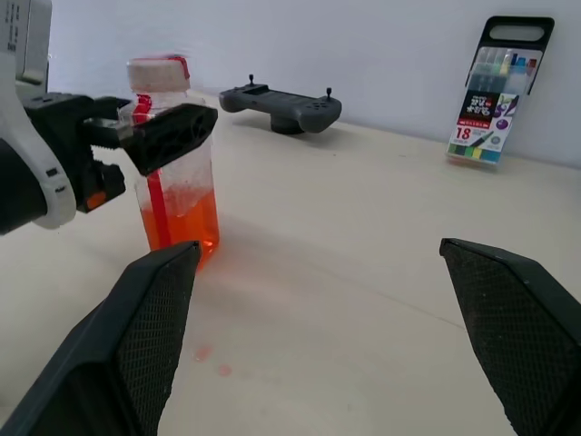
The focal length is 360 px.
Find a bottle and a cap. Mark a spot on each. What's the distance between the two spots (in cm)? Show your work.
Bottle: pixel (176, 199), depth ≈ 25.0 cm
Cap: pixel (162, 73), depth ≈ 21.2 cm
Offset in the image plane ≈ 7.3 cm
Depth offset = 25.0 - 21.2 = 3.8 cm
Distance = √(offset in the image plane² + depth offset²) = √(7.3² + 3.8²) = 8.2 cm
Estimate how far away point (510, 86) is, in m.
0.457
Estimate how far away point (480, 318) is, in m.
0.083
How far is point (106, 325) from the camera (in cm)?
6.1
